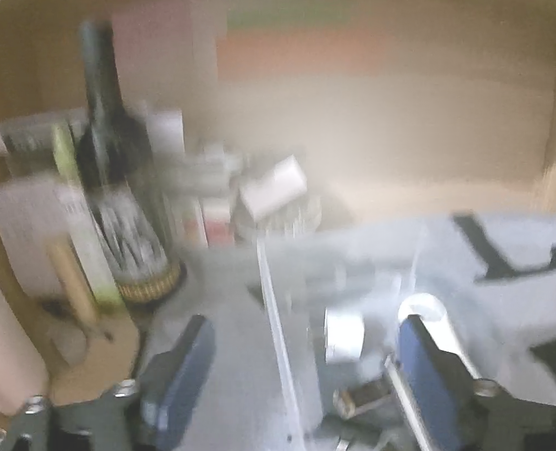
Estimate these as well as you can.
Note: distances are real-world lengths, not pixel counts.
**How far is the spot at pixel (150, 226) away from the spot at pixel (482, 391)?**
roughly 10.5 inches

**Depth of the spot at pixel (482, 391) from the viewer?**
roughly 3.0 inches

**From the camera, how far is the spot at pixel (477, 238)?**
roughly 15.9 inches

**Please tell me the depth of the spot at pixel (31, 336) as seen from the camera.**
roughly 12.2 inches

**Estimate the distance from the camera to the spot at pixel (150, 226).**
roughly 10.9 inches

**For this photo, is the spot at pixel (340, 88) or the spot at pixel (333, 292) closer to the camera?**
the spot at pixel (333, 292)

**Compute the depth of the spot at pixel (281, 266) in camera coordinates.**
roughly 12.0 inches

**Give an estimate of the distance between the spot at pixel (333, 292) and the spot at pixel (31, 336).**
roughly 14.1 inches

